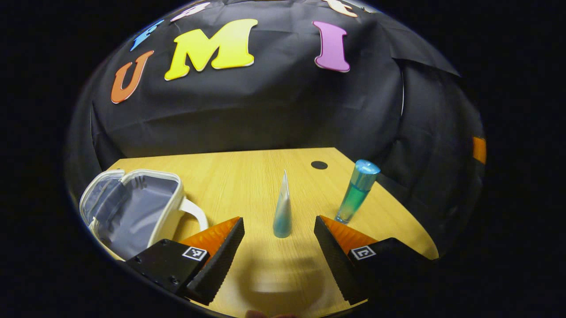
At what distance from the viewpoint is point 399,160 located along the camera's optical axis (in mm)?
499

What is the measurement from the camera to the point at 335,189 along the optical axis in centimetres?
32.7

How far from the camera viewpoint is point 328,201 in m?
0.292

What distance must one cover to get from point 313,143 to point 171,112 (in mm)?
579

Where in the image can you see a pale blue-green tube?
[282,207]

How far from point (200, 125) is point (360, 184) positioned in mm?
504

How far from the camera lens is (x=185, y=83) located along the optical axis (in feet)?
1.093

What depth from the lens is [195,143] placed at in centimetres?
45.9

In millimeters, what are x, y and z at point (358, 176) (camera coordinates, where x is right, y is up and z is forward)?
(104, -23, 170)

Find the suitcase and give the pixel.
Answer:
(132, 212)

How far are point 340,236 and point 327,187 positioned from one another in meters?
0.254

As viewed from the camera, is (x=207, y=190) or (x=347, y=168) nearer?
(x=207, y=190)

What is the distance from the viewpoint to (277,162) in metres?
0.444

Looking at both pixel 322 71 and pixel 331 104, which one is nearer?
pixel 322 71

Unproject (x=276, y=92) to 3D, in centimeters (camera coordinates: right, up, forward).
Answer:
(-1.7, 26.0, 41.8)

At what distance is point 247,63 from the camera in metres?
0.346

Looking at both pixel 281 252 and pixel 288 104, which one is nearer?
pixel 281 252

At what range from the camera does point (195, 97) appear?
0.369m

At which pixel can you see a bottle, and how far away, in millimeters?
(356, 192), 181 millimeters

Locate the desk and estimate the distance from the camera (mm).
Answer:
[248,177], 370 mm

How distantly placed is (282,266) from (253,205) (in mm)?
154
